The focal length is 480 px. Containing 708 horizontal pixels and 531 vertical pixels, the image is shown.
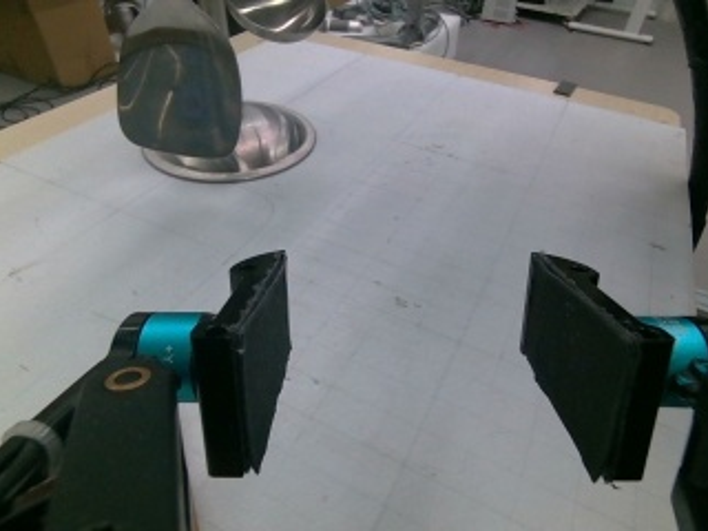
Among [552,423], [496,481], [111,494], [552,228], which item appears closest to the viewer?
[111,494]

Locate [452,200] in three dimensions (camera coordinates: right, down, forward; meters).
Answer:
(0.076, -0.050, 0.368)

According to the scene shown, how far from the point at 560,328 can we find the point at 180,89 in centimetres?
28.8

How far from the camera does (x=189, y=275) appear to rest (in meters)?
0.292

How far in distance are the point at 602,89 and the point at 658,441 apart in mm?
2318

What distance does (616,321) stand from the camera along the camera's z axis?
7.2 centimetres

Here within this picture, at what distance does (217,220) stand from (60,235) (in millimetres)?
100

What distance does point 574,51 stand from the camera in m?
2.529

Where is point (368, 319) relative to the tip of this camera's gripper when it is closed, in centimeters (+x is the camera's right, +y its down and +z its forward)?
(-0.4, 2.4, 16.0)

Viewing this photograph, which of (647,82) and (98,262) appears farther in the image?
(647,82)

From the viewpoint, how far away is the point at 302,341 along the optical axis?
0.258 metres

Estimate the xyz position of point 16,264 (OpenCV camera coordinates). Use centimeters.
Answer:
(-20.6, -0.1, 29.2)

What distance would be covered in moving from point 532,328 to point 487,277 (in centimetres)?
20.6

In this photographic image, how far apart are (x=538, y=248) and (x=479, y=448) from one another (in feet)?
0.531

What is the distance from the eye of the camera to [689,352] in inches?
2.86

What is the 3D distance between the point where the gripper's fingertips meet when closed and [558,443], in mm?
157

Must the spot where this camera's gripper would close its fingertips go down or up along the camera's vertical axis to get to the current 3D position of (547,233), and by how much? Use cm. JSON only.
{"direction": "up", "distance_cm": 2.9}

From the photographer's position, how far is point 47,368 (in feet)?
0.780

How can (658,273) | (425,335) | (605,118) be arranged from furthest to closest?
(605,118) > (658,273) > (425,335)

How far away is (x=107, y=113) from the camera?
0.448m

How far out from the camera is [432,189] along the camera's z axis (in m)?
0.377

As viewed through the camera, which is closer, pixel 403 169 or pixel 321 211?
pixel 321 211

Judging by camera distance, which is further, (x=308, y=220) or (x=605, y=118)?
(x=605, y=118)

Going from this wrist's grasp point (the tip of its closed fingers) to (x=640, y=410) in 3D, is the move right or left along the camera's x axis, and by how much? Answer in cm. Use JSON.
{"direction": "right", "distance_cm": 3.0}

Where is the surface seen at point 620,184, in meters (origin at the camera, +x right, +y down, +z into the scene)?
(0.224, -0.068, 0.399)

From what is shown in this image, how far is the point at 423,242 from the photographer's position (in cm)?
32.7

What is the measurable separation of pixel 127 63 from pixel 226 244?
0.439 ft
